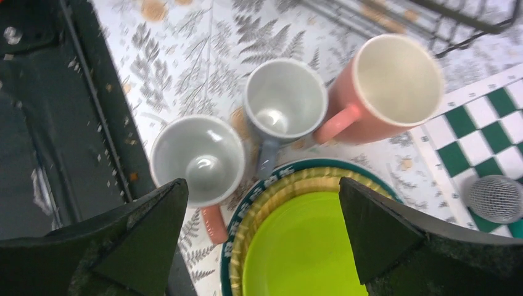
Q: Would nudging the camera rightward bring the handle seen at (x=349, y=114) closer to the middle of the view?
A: yes
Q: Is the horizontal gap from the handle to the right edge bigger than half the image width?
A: no
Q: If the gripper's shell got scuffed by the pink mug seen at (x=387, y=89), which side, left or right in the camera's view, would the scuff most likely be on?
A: right
